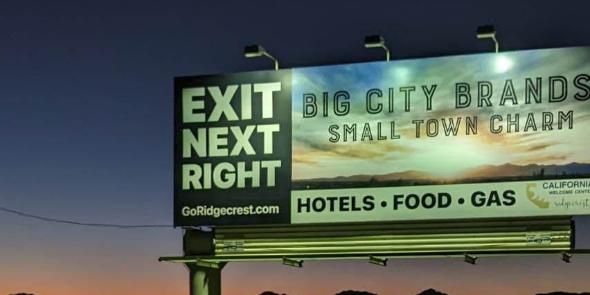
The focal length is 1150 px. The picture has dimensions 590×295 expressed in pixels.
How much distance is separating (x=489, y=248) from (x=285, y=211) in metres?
4.90

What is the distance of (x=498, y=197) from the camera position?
83.9 ft

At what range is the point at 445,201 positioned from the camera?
26012mm

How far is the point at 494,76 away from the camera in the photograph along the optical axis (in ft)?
85.0

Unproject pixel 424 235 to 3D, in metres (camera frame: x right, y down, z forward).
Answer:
(2.97, 2.02, 26.32)

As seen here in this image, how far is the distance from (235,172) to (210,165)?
2.26 feet

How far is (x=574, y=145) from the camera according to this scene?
82.3 feet

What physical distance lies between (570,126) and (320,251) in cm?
655

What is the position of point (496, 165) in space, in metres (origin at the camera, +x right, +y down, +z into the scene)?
(4.48, 0.41, 25.60)

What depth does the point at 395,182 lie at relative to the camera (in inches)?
1041

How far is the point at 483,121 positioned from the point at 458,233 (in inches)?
102

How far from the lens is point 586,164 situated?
24947mm

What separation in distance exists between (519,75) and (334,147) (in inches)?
178

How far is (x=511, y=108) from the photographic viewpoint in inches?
1012

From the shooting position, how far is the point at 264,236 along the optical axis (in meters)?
27.9

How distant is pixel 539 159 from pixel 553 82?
174 cm

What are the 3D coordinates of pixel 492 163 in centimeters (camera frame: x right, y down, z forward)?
(439, 36, 2567)

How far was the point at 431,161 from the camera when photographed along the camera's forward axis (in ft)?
85.8
